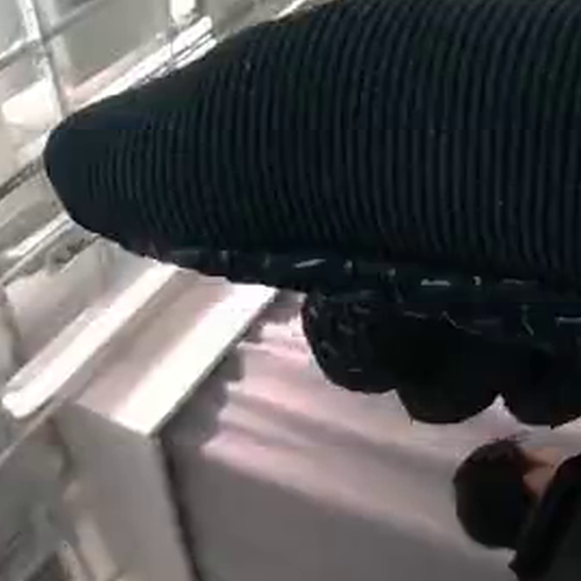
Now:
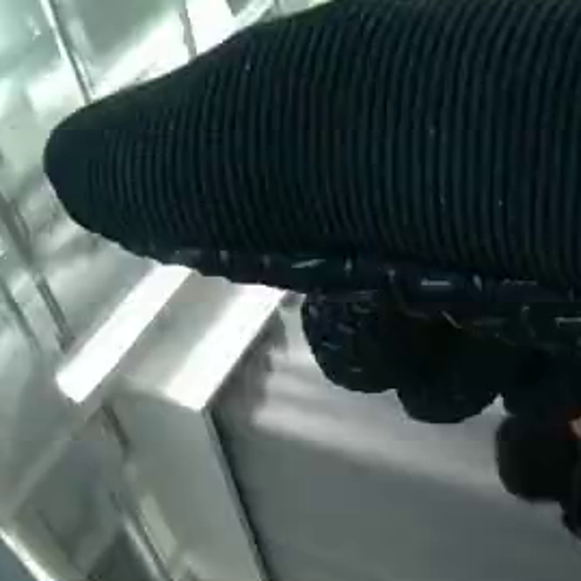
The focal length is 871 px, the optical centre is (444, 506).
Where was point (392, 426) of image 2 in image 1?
[346, 466]
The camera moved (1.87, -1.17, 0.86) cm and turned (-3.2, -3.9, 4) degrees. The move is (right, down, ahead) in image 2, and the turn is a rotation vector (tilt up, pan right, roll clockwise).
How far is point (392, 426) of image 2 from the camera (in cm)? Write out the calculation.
Same point in image 1: (346, 466)
Lens distortion: small
Without the rotation = (346, 466) rotated by (3.2, 3.9, -4) degrees = (401, 422)
Disparity in x = 401 − 392 = 9 px, too small to triangulate
Depth by eye ≈ 213.6 cm
